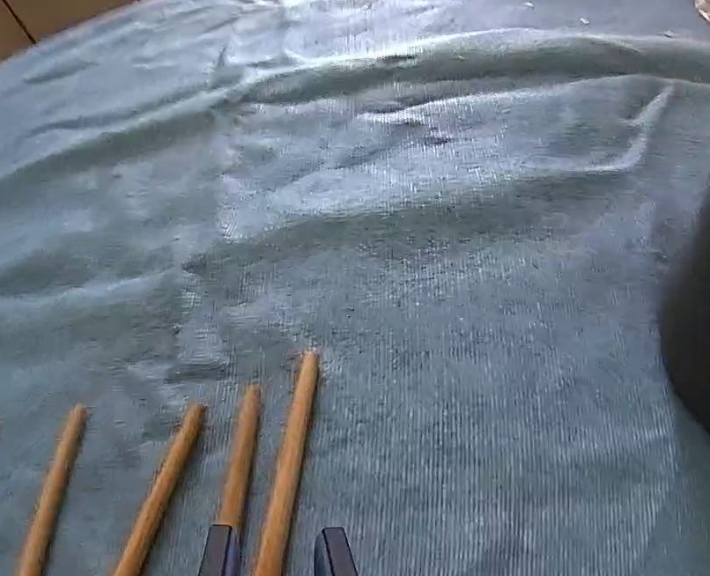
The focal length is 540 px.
Estimate how far from the lens the spot at pixel <587, 135> is. Give it in meters. Number only. Answer: 0.207
Along the viewing direction, how far away is the spot at pixel <99, 80> in meters? Number only. Answer: 0.322
For my depth test, please say which of the spot at pixel <339, 491> and the spot at pixel <71, 337> is the farther object. Answer: spot at pixel <71, 337>
